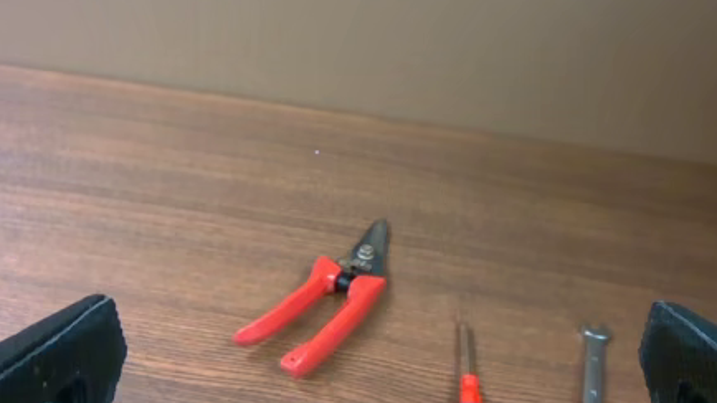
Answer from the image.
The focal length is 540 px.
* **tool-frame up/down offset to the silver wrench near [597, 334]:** 20.7 cm down
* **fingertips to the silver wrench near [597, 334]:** 32.3 cm
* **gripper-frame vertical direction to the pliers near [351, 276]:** down
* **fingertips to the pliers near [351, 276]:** 28.3 cm
